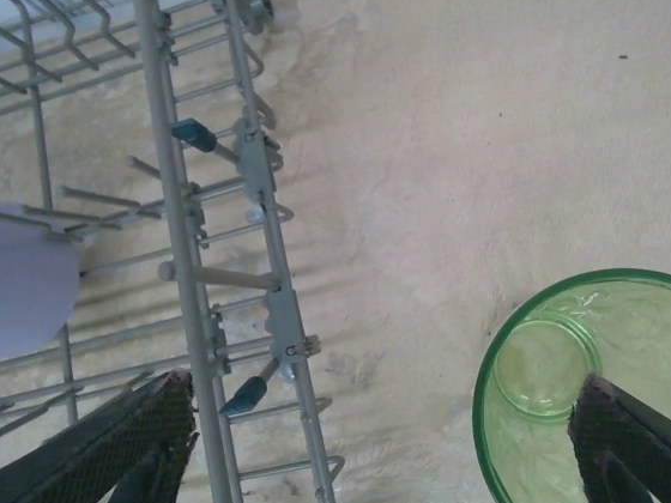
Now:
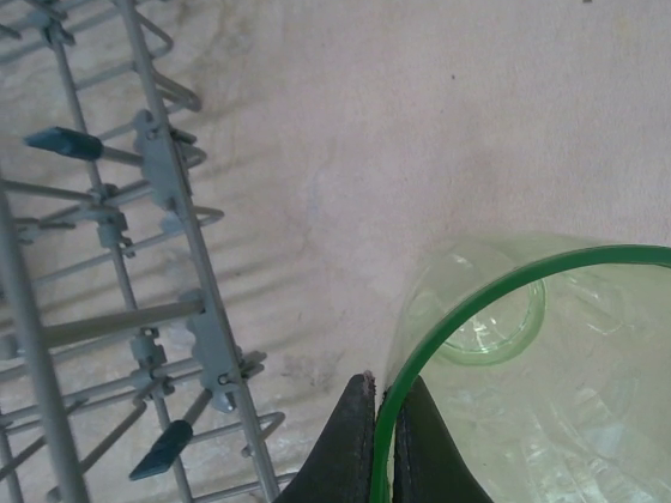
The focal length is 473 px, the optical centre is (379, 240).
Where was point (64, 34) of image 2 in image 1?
[171, 55]
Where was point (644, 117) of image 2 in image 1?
out of view
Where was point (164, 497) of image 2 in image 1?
[204, 478]
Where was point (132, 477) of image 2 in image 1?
[220, 414]
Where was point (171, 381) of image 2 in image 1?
[229, 362]
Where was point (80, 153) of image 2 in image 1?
[200, 144]
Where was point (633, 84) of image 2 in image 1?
[662, 130]
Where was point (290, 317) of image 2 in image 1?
[338, 317]
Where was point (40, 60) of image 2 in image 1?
[137, 78]
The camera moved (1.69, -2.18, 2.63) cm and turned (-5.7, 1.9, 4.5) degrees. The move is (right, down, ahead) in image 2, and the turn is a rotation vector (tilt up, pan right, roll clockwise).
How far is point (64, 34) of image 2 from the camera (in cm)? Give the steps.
In image 1: (171, 55)
Lens distortion: small
Corrected for the turn = (171, 55) rotated by (5.7, -1.9, -4.5) degrees = (125, 14)
Shift in x = 125 - 64 = 61 px
Pixels from centre = 125 - 379 = -254 px
Depth = (focal length · move right - pixels from centre · move ahead) / shift = (473 · 1.69 - (-254) · 2.63) / 61 = (799.37 - (-668.02)) / 61 = 1467.39 / 61 = 24.1 cm
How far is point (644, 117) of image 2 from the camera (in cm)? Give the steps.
In image 1: out of view, so can't triangulate
Depth ≈ 23.7 cm
